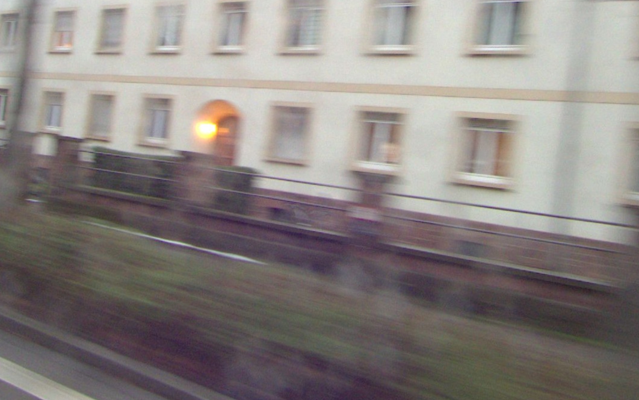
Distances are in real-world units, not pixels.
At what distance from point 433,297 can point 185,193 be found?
484 centimetres

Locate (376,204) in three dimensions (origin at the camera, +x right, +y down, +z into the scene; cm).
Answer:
(83, 6, 884)

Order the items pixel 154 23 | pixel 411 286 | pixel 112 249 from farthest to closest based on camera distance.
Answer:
pixel 154 23
pixel 411 286
pixel 112 249

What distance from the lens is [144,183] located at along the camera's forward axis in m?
12.1

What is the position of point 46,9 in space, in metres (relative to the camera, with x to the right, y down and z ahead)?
(-3.12, -2.09, 6.55)

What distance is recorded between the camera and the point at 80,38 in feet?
70.2

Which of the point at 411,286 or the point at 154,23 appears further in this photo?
the point at 154,23

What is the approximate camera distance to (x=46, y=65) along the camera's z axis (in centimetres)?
2229

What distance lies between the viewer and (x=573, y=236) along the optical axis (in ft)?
43.2

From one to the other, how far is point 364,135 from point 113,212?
278 inches

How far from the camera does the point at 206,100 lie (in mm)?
18292

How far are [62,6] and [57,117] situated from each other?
4.08 meters

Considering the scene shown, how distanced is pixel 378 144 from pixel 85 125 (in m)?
11.4

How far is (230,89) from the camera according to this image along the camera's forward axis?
17846 mm

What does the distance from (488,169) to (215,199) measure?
21.2 ft

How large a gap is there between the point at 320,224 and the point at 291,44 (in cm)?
512

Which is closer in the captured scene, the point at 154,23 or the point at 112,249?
the point at 112,249

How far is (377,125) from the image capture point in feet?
51.5

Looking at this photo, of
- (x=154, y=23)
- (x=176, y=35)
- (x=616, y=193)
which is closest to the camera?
(x=616, y=193)

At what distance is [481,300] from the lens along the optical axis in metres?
8.01

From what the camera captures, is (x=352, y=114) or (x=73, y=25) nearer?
(x=352, y=114)

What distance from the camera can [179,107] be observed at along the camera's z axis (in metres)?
18.9

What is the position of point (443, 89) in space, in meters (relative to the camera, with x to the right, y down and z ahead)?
(3.03, -2.63, 14.69)
